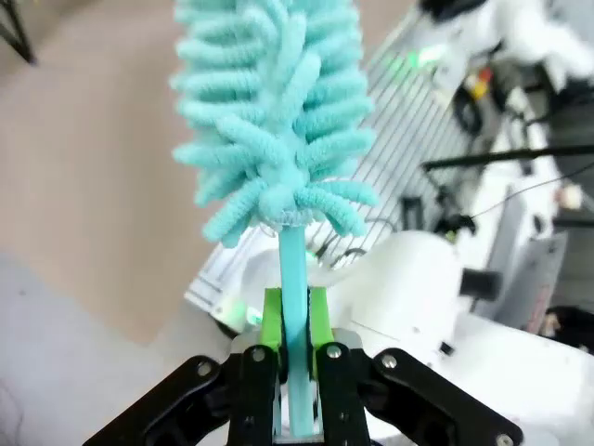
Input: need distance the spot at pixel [237, 300] to the spot at pixel [487, 190]
In millimetres, please.
Output: About 759 mm.
Input: Find how much deeper the spot at pixel [576, 177] is than the spot at pixel [162, 56] in this image. In millimetres, please.
Output: About 1892 mm.
Input: Depth estimate for the spot at pixel [539, 369], please. In millimetres, please.
Output: About 441 mm.
Input: Which of these two is further from the camera: the spot at pixel [237, 300], the spot at pixel [487, 190]?
Output: The spot at pixel [487, 190].
Input: From where the camera is, is the spot at pixel [95, 55] the more distant one compared to the spot at pixel [566, 135]? Return a boolean.
Output: False
Input: I need the actual distance from the spot at pixel [162, 56] to the spot at pixel [576, 177], not the on-screen one. In millimetres, please.
Output: About 3357 mm.
